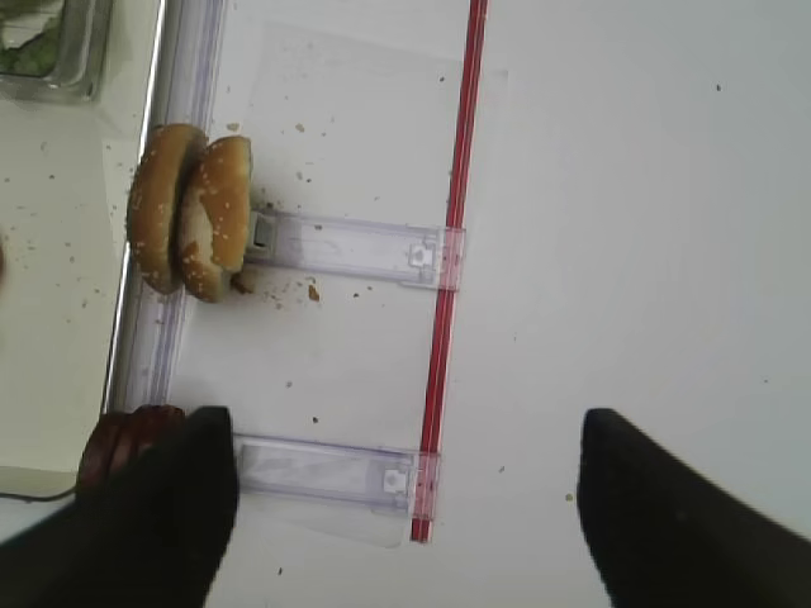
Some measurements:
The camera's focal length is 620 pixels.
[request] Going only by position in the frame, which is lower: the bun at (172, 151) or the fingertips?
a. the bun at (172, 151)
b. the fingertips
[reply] b
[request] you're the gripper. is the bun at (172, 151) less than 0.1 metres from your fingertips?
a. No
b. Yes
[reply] a
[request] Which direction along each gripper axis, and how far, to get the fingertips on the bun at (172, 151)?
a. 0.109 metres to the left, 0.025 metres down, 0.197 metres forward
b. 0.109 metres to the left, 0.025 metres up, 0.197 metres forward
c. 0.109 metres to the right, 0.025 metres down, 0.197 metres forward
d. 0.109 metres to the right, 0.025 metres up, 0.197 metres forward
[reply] b
